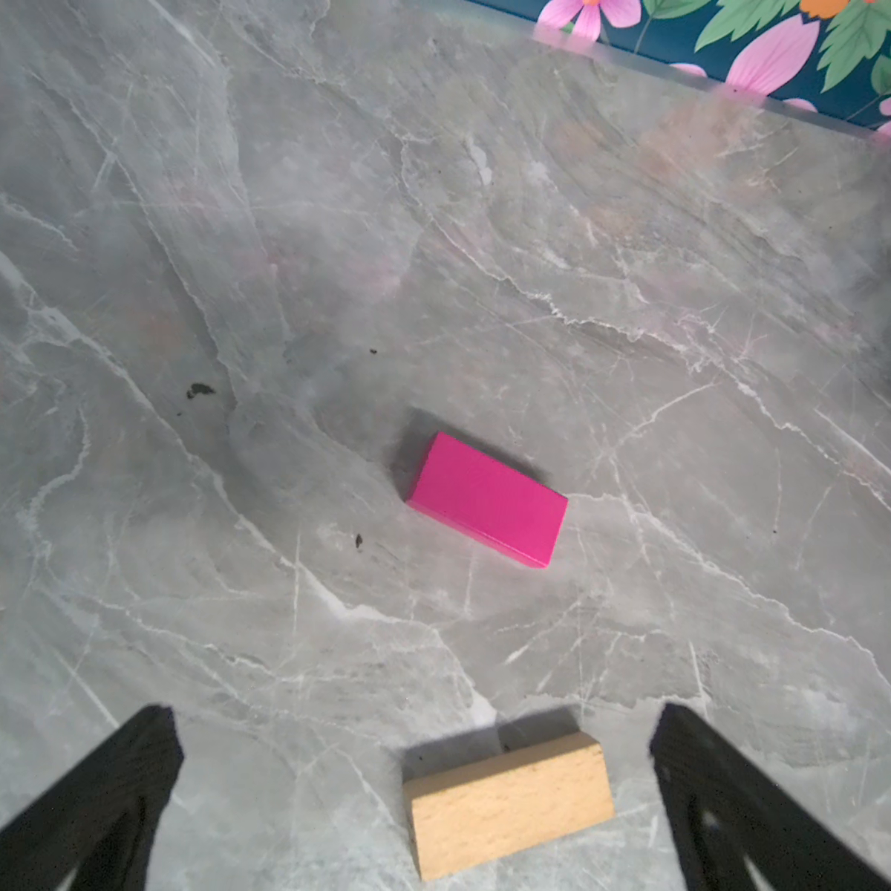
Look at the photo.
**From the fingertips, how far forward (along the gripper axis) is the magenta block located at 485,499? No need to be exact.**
~103 millimeters.

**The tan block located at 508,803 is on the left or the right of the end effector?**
Right.

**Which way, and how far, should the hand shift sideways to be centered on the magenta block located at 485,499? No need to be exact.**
Right: 22 millimeters.

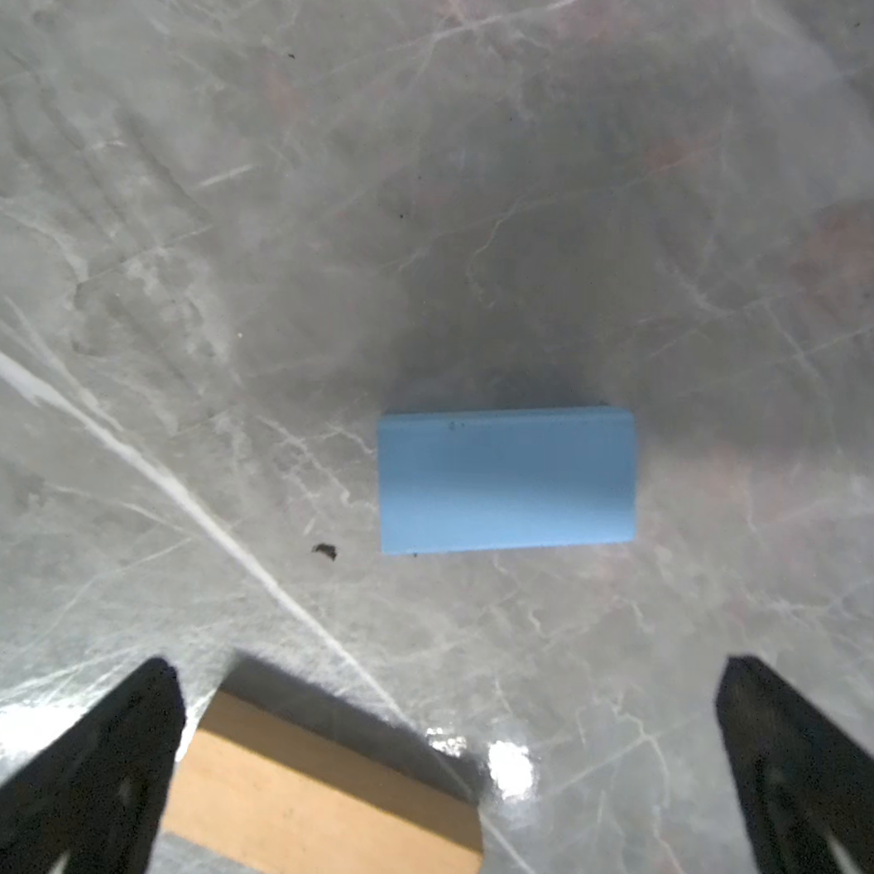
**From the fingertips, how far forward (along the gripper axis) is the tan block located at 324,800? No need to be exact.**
~15 millimeters.

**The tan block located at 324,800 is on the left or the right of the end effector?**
Left.

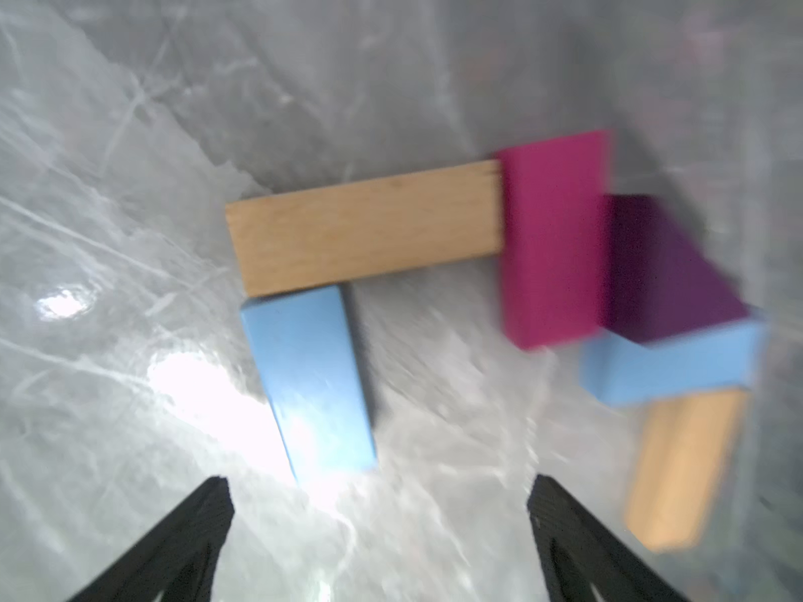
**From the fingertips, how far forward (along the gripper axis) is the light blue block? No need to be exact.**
~21 millimeters.

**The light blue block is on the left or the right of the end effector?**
Left.

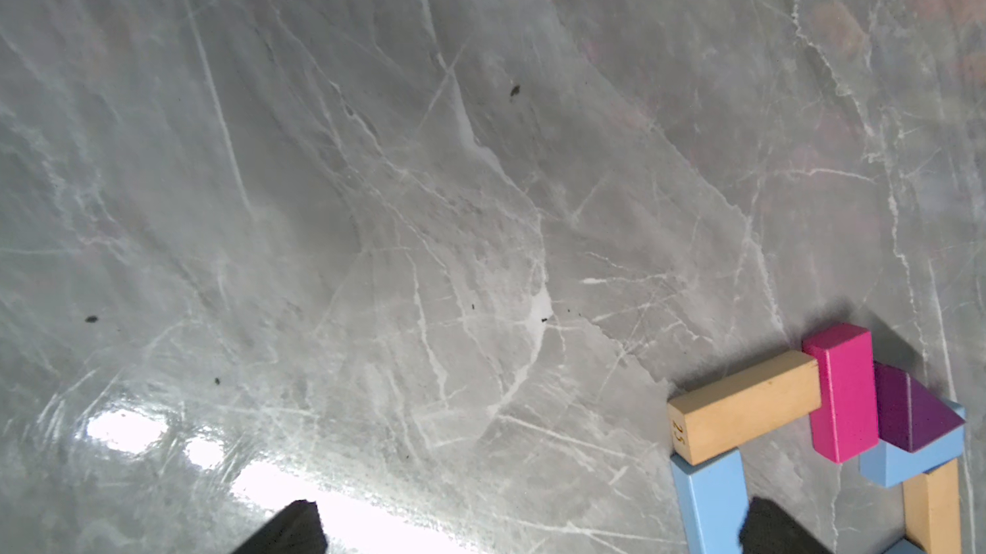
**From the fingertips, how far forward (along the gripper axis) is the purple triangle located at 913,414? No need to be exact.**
~101 millimeters.

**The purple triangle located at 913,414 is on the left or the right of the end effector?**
Right.

